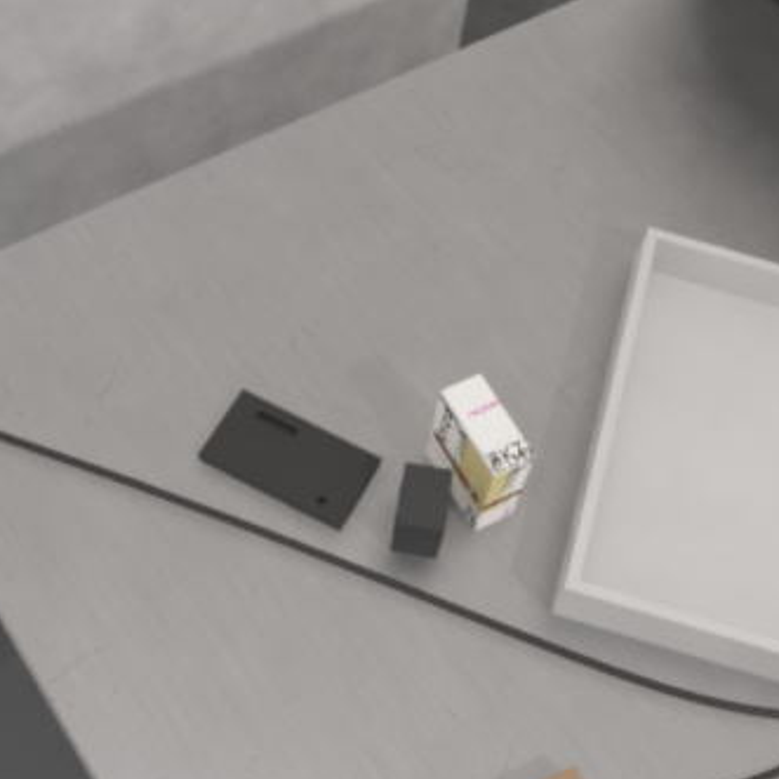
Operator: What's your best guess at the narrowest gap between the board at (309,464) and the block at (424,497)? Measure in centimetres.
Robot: 1.8
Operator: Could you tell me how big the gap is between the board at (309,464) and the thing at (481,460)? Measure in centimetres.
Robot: 2.9
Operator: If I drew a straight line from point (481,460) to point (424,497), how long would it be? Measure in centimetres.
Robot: 4.2
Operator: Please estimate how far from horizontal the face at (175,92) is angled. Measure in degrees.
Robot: 90
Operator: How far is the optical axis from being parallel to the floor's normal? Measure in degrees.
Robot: 32
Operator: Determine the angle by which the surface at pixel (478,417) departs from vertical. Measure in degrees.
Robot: 89
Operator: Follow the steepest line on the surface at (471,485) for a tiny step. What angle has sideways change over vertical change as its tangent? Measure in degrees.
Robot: 0
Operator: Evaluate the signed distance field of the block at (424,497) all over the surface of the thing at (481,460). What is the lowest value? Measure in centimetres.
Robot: 0.5
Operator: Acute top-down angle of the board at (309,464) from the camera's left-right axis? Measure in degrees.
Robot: 27
